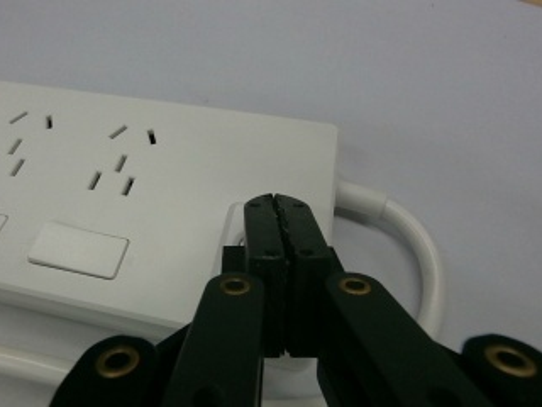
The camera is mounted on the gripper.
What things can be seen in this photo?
A white power strip, its cord, a black gripper and a pale surface
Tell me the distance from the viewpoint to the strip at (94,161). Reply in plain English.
Estimated at 0.129m.
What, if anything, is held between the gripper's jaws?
Nothing visible; the jaws are closed
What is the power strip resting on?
The power strip is on a pale, greyish surface.
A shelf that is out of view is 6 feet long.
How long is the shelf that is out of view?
The shelf is 6 feet long.
